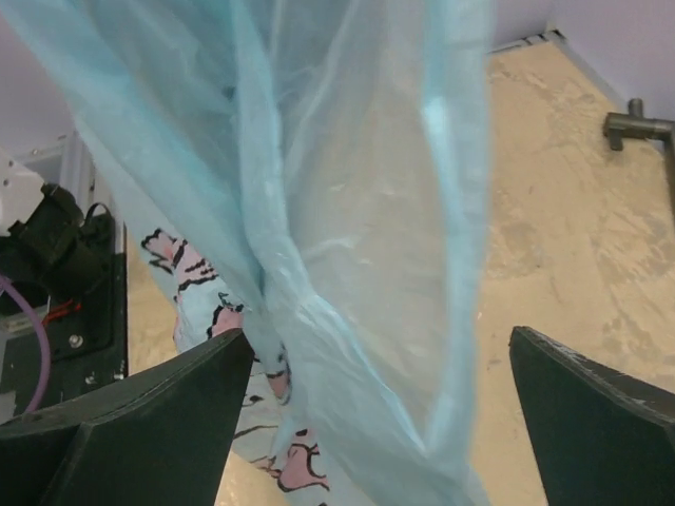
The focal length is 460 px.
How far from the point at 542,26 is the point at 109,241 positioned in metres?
0.784

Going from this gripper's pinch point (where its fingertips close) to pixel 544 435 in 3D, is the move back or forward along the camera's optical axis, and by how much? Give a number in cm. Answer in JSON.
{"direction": "back", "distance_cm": 3.6}

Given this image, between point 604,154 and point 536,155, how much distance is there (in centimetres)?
9.1

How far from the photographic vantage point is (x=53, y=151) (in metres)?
0.740

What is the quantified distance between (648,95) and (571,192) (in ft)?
0.687

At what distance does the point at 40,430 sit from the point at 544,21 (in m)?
0.932

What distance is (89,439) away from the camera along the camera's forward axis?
7.0 cm

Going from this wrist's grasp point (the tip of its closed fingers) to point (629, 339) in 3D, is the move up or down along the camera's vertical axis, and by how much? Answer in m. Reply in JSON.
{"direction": "down", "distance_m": 0.061}

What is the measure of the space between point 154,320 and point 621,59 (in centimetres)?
72.9

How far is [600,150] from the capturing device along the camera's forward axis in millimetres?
583

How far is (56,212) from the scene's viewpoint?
1.611 ft

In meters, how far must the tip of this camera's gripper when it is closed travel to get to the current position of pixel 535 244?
0.434

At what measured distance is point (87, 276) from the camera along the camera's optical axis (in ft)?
1.818

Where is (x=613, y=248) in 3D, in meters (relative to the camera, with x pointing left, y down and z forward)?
(-0.320, -0.006, 0.498)

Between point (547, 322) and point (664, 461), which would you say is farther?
point (547, 322)

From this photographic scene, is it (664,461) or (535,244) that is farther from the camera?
(535,244)

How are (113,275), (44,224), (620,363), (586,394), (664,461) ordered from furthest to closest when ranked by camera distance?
(113,275) > (44,224) > (620,363) > (586,394) > (664,461)

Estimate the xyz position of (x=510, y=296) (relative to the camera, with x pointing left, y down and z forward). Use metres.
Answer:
(-0.192, 0.048, 0.487)

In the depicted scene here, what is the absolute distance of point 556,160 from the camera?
58.5 cm

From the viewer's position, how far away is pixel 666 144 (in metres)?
0.559

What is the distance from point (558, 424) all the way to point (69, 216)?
525mm

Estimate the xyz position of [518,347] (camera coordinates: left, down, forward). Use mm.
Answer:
(-55, 29, 133)

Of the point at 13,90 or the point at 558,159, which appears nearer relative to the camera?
the point at 558,159

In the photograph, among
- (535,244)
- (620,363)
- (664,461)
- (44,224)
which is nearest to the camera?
(664,461)

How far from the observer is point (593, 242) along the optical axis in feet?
1.661

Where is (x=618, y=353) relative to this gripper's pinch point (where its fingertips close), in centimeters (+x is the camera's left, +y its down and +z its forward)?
(-27.0, 7.4, 28.5)

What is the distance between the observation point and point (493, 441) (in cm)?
40.9
